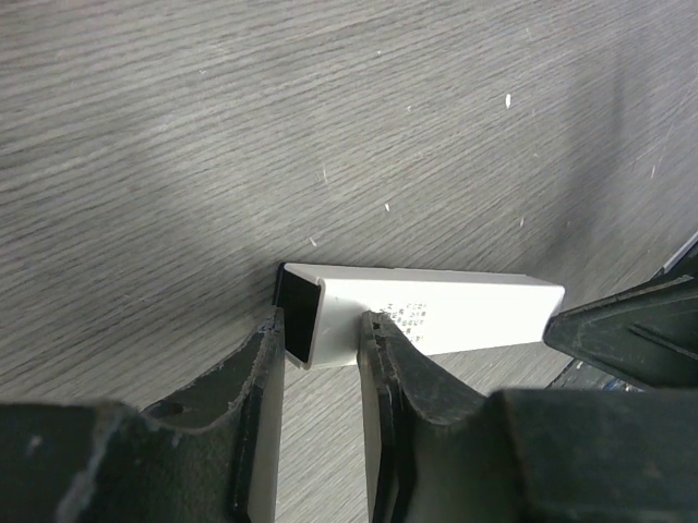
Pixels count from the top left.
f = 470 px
Measured from the camera, the closer of the point at <370, 106> and the point at <212, 49> is the point at <212, 49>.
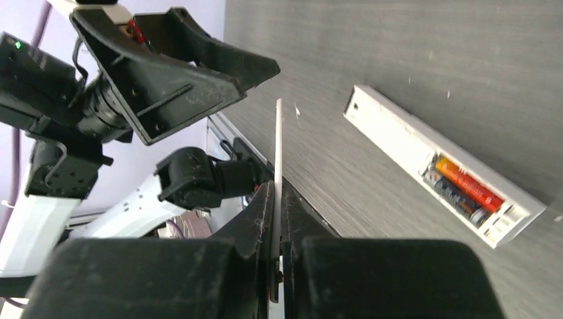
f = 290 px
Measured from the camera, the closer of the point at <483, 69> and the point at <137, 38> is the point at <483, 69>.
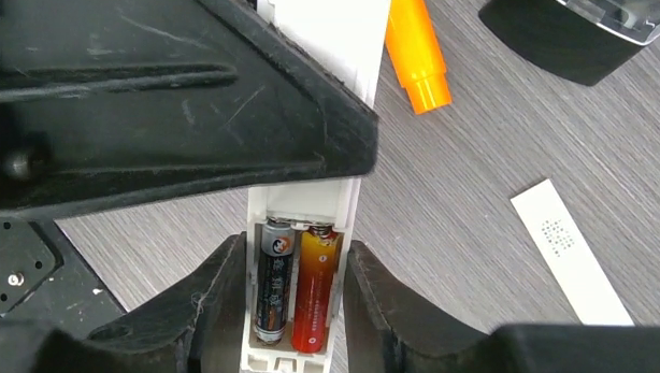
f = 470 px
Measured from the camera, the closer of the point at <605, 109> and the point at <287, 174> is the point at <287, 174>.
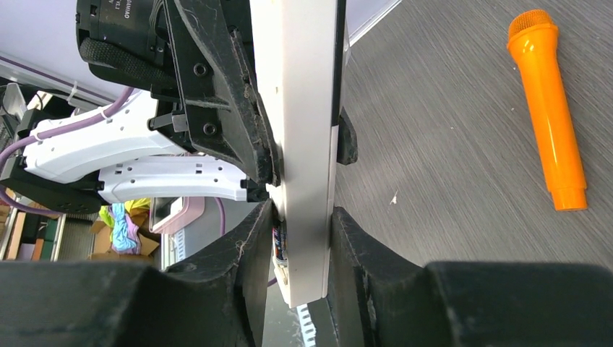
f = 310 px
Measured from the camera, the closer of the point at <438, 124> and the point at <356, 30> is the point at <438, 124>.
